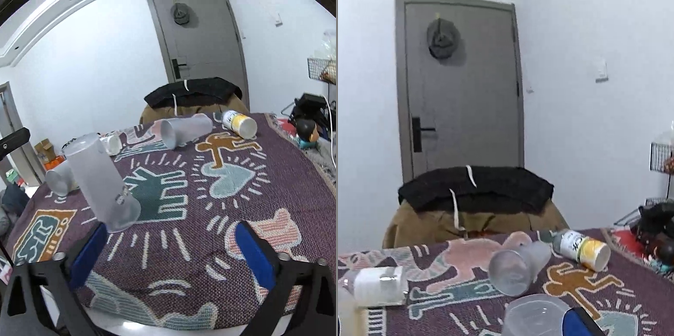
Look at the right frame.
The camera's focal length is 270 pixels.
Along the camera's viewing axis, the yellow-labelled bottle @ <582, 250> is 54.5 cm out.
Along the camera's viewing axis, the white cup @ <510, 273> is 44.4 cm out.
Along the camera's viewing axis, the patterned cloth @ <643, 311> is 39.0 cm out.
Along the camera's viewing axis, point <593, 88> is 130.2 cm out.
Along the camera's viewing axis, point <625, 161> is 115.6 cm out.
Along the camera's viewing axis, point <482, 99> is 188.2 cm out.
